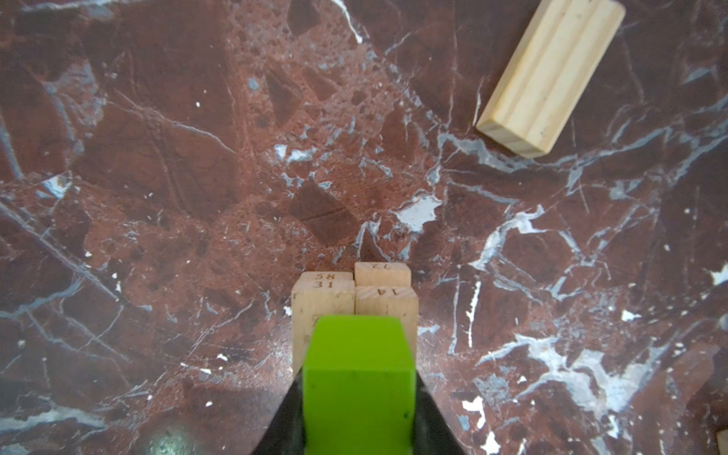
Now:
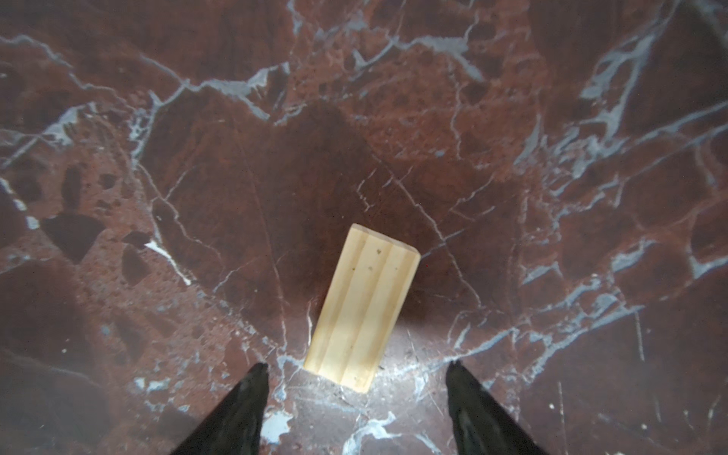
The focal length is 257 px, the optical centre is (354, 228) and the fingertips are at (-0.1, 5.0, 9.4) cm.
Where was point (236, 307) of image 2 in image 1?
[406, 74]
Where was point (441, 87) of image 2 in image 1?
out of view
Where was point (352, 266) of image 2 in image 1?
[562, 11]
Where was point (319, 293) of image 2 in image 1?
[494, 69]
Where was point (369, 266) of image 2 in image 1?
[578, 13]
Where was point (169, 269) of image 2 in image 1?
[342, 22]
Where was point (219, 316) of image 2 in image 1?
[386, 82]
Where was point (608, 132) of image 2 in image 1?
out of view
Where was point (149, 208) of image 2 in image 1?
out of view
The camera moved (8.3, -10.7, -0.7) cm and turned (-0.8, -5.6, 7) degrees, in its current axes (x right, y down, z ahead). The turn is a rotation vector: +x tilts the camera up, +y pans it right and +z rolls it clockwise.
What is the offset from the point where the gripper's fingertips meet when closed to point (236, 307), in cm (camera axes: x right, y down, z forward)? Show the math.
In image 1: (406, 74)
Lens distortion: small
Without the rotation = (406, 74) rotated by (0.8, 5.6, -7) degrees = (413, 59)
Disparity in y = 59 − 307 = -248 px
Pixels from centre = 59 − 228 = -169 px
Depth = (focal length × move down − pixels from centre × move ahead) ÷ disparity = (257 × (-10.7) − (-169) × (-0.7)) ÷ (-248) = (-2749.9 − 118.3) ÷ (-248) = -2868.2 ÷ (-248) = 11.6 cm
Right of the camera ≈ -5.3 cm
Down from the camera ≈ 3.3 cm
From the fingertips = (right, down, depth) − fingertips = (-5.3, 3.3, 11.6) − (-0.1, 5.0, 9.4) = (-5.2, -1.7, 2.2) cm
Is that point where the fingertips would close? no
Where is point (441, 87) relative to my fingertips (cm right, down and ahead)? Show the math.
In image 1: out of view, so can't triangulate
Estimated depth ≈ 10.3 cm
Right of the camera ≈ 3.5 cm
Down from the camera ≈ -5.3 cm
From the fingertips = (right, down, depth) − fingertips = (3.5, -5.3, 10.3) − (-0.1, 5.0, 9.4) = (3.6, -10.3, 0.9) cm
Is that point where the fingertips would close? no
